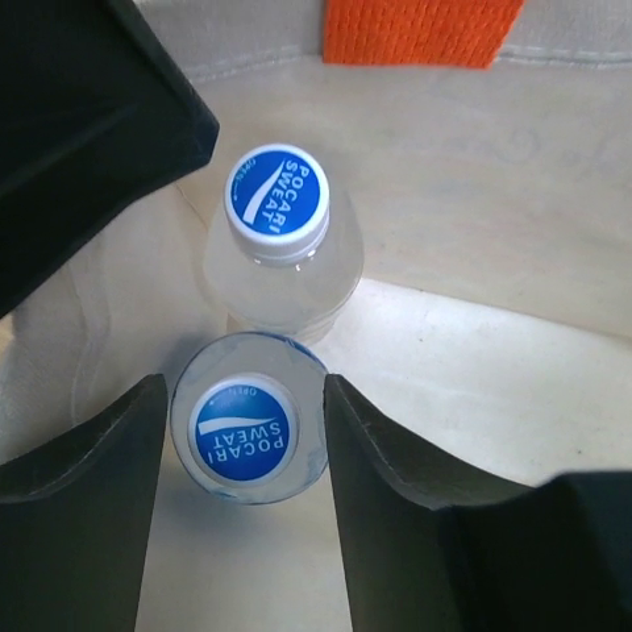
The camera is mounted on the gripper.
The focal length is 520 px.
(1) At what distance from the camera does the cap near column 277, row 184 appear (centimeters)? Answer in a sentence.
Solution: From the viewpoint of this photo, the cap near column 277, row 184 is 13.9 cm away.
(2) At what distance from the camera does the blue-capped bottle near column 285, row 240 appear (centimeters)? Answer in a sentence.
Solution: From the viewpoint of this photo, the blue-capped bottle near column 285, row 240 is 13.9 cm away.
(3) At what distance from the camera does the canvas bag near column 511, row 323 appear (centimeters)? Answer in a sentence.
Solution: From the viewpoint of this photo, the canvas bag near column 511, row 323 is 33.3 cm away.
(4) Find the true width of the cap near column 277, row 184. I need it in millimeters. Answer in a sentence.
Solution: The width of the cap near column 277, row 184 is 28 mm.
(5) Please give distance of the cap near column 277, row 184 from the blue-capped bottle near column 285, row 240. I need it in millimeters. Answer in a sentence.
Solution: Taking depth into account, the cap near column 277, row 184 and the blue-capped bottle near column 285, row 240 are 15 mm apart.
